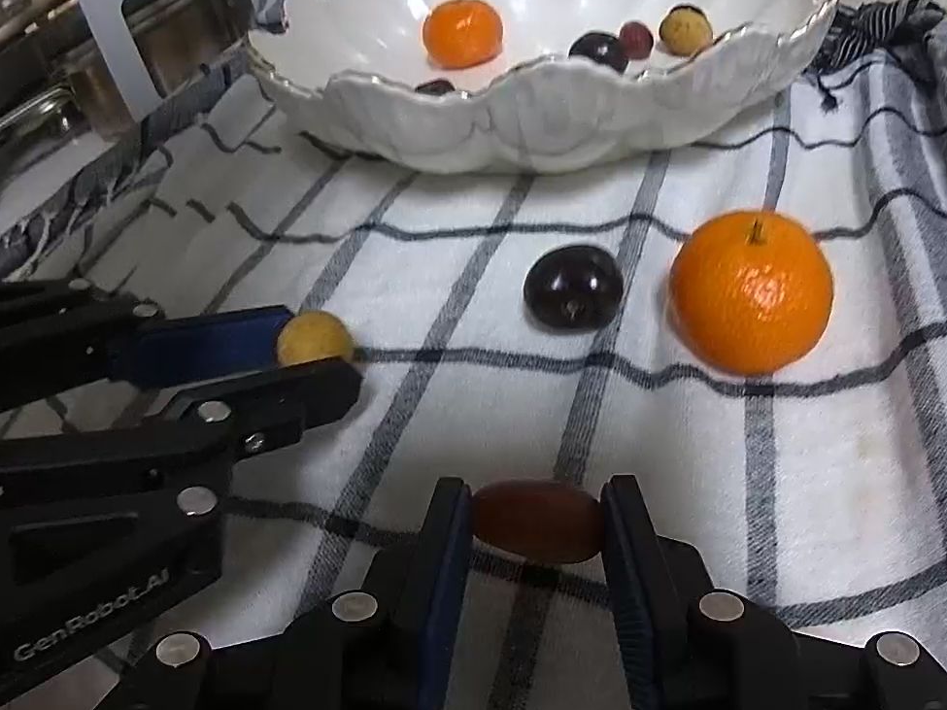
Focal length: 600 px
Would it be a mistake to say the dark plum is farther from the camera than the reddish-brown jujube?
No
Cutting a taut straight cable from the camera to each object, which object, the dark plum or the reddish-brown jujube, gets the longer cable?
The dark plum
